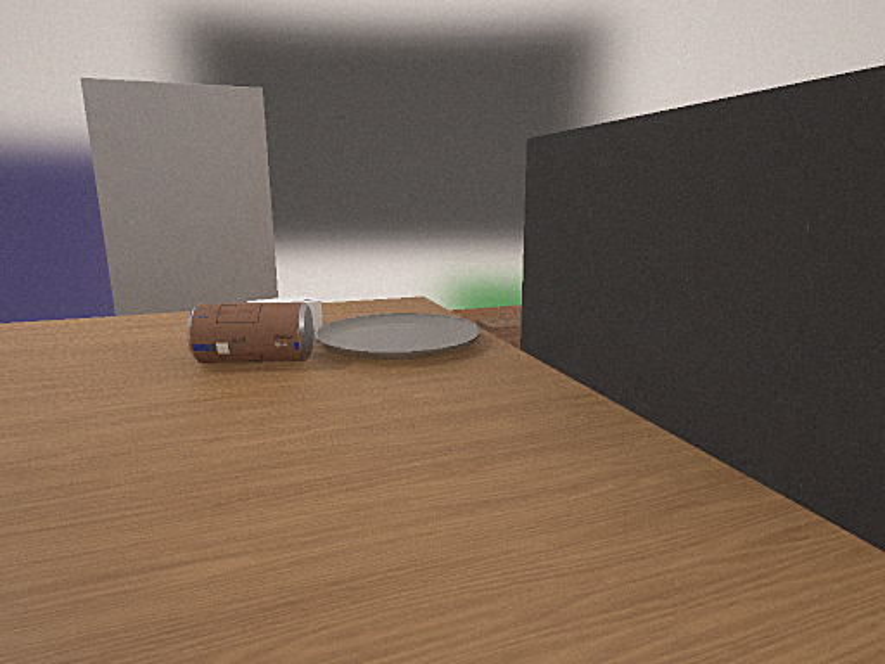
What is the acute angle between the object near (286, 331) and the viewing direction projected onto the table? 87 degrees
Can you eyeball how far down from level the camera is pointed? 14 degrees
